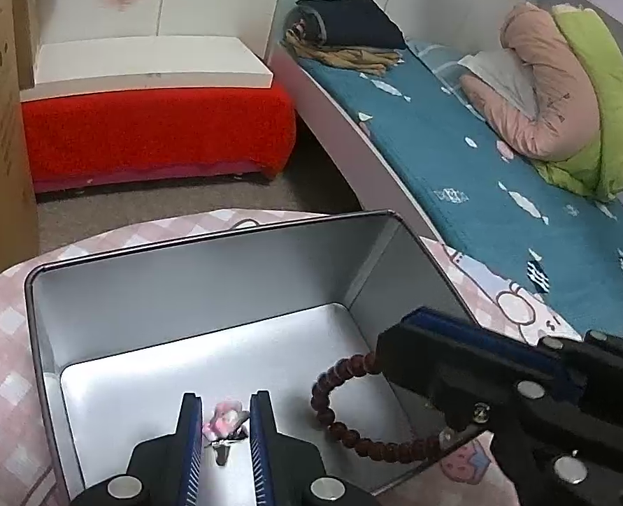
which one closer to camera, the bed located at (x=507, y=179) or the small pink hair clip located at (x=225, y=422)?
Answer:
the small pink hair clip
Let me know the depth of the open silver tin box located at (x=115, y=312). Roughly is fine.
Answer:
approximately 143 millimeters
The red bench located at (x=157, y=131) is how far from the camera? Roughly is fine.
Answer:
approximately 1079 millimeters
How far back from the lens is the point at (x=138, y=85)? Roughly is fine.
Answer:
approximately 1001 millimeters
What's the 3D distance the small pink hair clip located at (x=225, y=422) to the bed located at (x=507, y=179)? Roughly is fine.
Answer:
approximately 1172 millimeters
